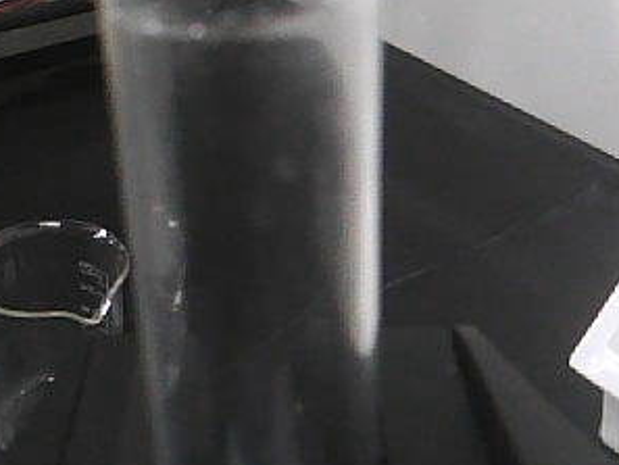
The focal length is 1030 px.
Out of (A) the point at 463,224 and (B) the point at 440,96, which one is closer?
(A) the point at 463,224

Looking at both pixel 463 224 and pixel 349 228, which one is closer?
pixel 349 228

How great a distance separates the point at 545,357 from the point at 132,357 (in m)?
0.578

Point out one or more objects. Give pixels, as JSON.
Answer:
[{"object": "clear glass test tube", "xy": [249, 207]}]

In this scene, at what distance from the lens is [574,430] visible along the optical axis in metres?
0.092

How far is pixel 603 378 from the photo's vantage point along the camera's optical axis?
53.3 cm

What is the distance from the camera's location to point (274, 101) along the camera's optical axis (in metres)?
0.077

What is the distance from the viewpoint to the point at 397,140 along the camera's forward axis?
35.24 inches

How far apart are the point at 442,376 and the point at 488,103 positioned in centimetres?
84.9

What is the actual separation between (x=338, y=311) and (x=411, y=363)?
0.78 inches

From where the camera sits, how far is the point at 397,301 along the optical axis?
69.3 cm

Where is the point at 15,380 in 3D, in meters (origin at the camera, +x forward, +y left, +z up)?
(0.512, 0.146, -0.073)

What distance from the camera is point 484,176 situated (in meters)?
0.858

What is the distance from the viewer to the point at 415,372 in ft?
0.333

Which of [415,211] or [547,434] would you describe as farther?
[415,211]

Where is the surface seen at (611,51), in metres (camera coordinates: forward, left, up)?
(0.783, -0.231, 0.139)

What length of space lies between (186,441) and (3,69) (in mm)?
921

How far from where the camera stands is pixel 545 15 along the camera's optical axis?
823 mm
